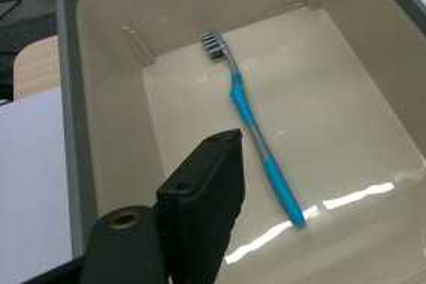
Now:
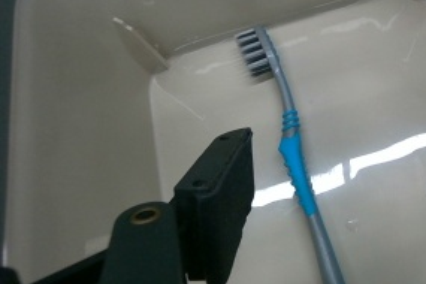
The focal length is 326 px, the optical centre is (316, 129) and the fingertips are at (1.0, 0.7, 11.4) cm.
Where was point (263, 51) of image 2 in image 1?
[217, 43]
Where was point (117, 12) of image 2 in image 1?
[125, 22]
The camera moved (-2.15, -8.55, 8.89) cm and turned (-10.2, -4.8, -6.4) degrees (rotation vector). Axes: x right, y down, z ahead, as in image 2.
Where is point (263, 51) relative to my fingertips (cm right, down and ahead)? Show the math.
In image 1: (217, 43)
Lens distortion: small
With the camera's turn undone = (217, 43) rotated by (10.2, 4.8, 6.4) degrees = (254, -30)
Parallax in y = -30 - 51 = -81 px
Pixels from centre = -30 - 129 = -159 px
Depth = (focal length * move down - pixels from centre * move ahead) / parallax = (326 * (-8.55) - (-159) * 8.89) / (-81) = (-2787.3 - (-1413.51)) / (-81) = -1373.79 / (-81) = 17.0 cm
Right of the camera = (x - centre x) * depth / focal length = (263 - 316) * 17.0 / 326 = -2.8 cm
Down from the camera = (y - centre y) * depth / focal length = (51 - 129) * 17.0 / 326 = -4.1 cm
Offset = (right, down, depth) - fingertips = (-2.8, -4.1, 17.0) - (1.0, 0.7, 11.4) = (-3.8, -4.8, 5.6) cm
Between the fingers? no
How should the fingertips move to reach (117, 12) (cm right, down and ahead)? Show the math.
In image 1: (125, 22)
Lens distortion: small
With the camera's turn undone = (125, 22) rotated by (10.2, 4.8, 6.4) degrees = (163, -61)
Parallax in y = -61 - 12 = -73 px
Pixels from centre = -61 - 129 = -190 px
Depth = (focal length * move down - pixels from centre * move ahead) / parallax = (326 * (-8.55) - (-190) * 8.89) / (-73) = (-2787.3 - (-1689.1)) / (-73) = -1098.2 / (-73) = 15.0 cm
Right of the camera: about -9.3 cm
Down from the camera: about -5.5 cm
Offset = (right, down, depth) - fingertips = (-9.3, -5.5, 15.0) - (1.0, 0.7, 11.4) = (-10.3, -6.2, 3.6) cm
Between the fingers? no
